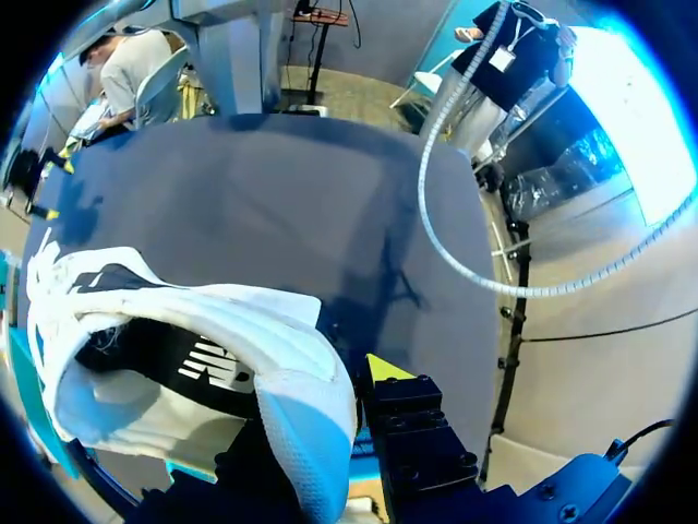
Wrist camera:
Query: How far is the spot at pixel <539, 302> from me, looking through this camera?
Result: 46.6 in
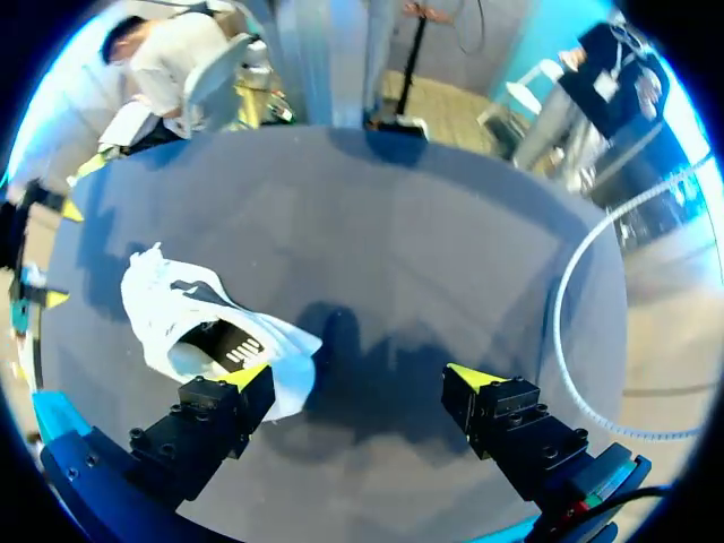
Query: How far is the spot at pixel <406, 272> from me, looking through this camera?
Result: 10.7 in
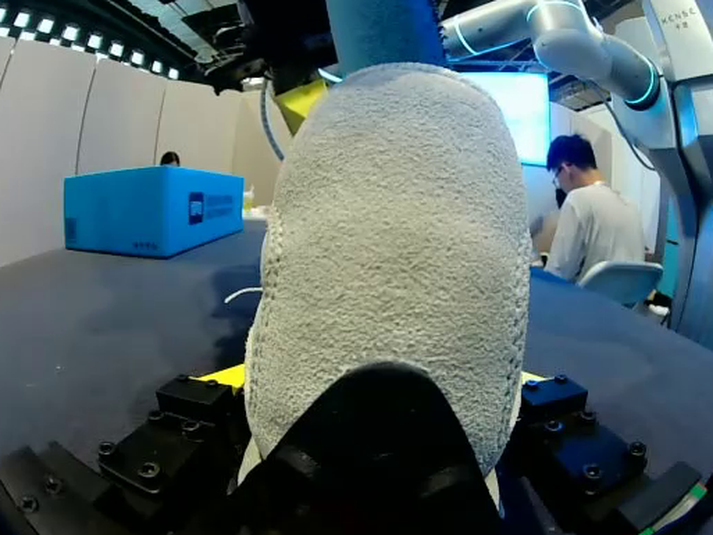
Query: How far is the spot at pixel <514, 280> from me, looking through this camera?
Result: 2.4 in
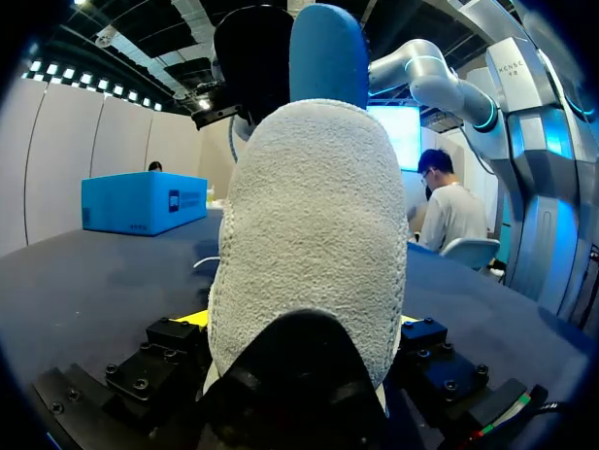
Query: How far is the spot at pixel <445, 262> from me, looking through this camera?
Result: 13.1 in
